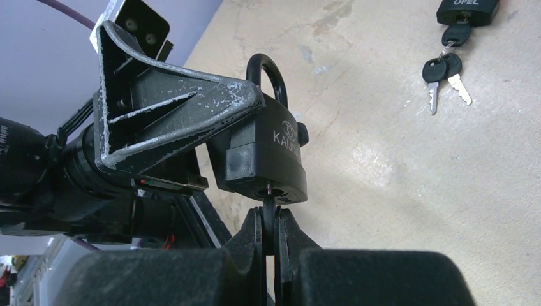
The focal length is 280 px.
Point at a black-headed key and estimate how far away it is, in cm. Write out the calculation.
Location: (453, 60)
Endpoints: (449, 53), (461, 97)
Apparent size = √((461 - 449)² + (97 - 53)²) = 46 px
Physical size ≈ 4.4 cm
Depth = focal length × physical size / apparent size = 280 × 4.4 / 46 = 26.8 cm
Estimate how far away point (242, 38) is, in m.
0.481
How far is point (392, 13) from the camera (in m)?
0.317
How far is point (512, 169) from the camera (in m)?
0.217
